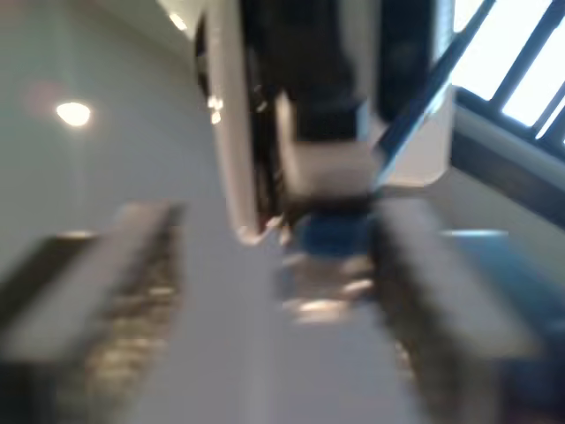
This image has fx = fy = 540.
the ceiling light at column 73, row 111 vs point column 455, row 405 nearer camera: point column 455, row 405
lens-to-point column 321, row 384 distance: 1.68 metres
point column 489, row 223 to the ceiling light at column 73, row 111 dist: 1.65 metres
